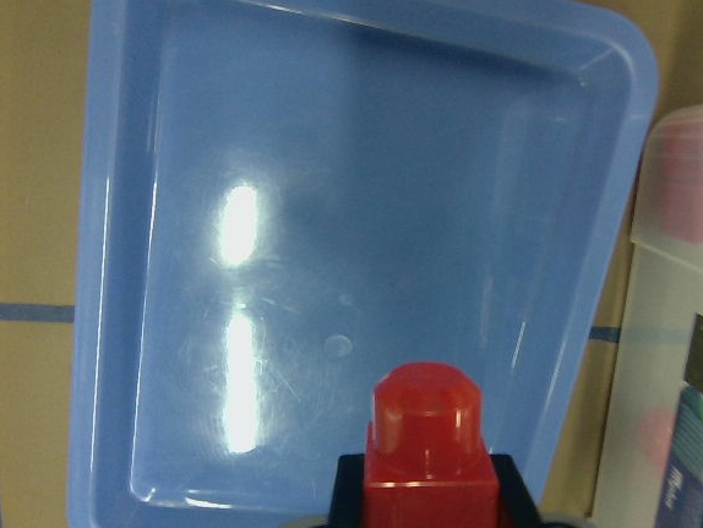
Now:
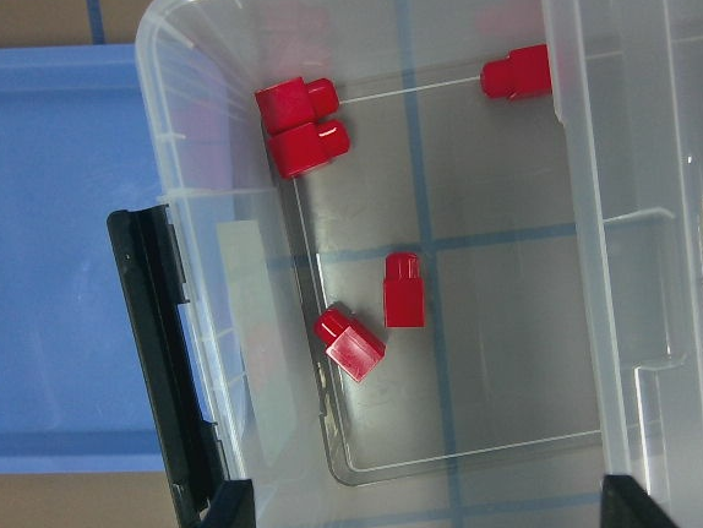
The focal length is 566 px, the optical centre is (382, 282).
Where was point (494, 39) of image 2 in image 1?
out of view
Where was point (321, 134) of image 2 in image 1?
hidden
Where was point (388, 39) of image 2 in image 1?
out of view
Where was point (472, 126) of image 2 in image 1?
out of view
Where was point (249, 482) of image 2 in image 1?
on the gripper
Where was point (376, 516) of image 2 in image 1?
out of view
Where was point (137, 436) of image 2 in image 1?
hidden
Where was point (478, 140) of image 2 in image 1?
out of view
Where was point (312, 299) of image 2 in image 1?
hidden
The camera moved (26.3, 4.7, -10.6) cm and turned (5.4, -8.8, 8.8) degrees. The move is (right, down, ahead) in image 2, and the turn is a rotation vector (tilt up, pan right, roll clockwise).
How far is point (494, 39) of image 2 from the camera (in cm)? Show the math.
Same point in image 1: out of view, so can't triangulate
Depth ≈ 40.6 cm
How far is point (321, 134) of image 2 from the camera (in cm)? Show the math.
Same point in image 1: hidden, so can't triangulate
Depth ≈ 42.1 cm
